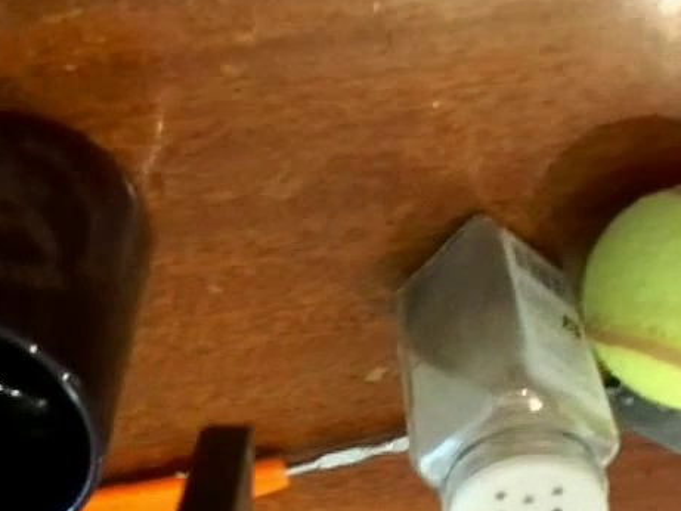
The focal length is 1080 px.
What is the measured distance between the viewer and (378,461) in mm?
391

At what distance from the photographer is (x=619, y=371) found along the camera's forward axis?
307 millimetres

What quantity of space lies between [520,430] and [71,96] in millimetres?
157

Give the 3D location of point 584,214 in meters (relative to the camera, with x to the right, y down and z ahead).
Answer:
(0.075, -0.012, 0.337)

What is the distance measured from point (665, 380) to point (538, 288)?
4.4 cm

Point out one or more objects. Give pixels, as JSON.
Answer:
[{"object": "boxy clear shaker", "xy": [491, 356]}]

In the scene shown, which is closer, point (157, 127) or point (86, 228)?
point (86, 228)

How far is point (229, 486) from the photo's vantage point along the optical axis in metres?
0.13

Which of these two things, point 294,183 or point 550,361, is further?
point 294,183

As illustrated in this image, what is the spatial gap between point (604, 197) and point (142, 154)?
140 millimetres

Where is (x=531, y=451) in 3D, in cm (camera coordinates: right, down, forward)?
(4.5, 4.6, 25.4)

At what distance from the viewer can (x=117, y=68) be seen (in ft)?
1.01

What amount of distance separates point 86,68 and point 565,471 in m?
0.17

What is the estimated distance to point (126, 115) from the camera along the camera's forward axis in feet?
1.04

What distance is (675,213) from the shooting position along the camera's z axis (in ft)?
0.97

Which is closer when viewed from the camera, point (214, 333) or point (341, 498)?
point (214, 333)

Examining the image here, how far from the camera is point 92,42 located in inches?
11.98

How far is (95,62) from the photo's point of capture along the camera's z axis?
12.11 inches
